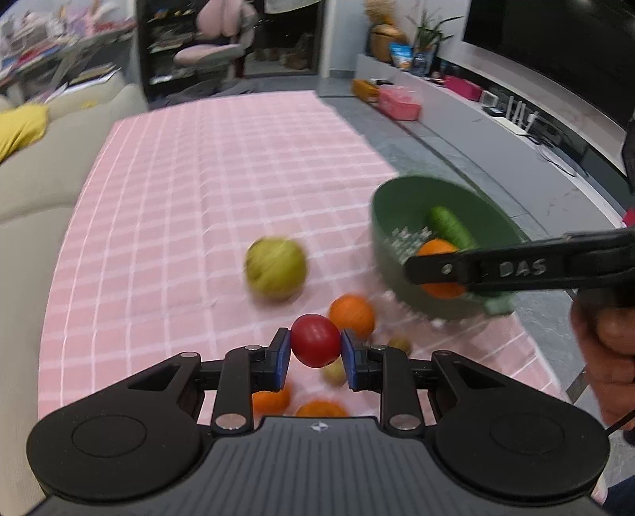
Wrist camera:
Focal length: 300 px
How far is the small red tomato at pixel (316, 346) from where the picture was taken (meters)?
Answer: 0.138 meters
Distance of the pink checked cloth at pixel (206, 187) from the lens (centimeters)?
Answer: 42.9 centimeters
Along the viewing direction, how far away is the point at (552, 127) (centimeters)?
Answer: 107.8 centimeters
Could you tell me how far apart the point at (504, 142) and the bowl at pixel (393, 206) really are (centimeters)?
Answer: 138.3 centimeters
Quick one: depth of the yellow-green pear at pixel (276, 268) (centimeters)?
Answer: 26.8 centimeters
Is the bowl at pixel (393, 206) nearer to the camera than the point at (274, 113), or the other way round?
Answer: the bowl at pixel (393, 206)
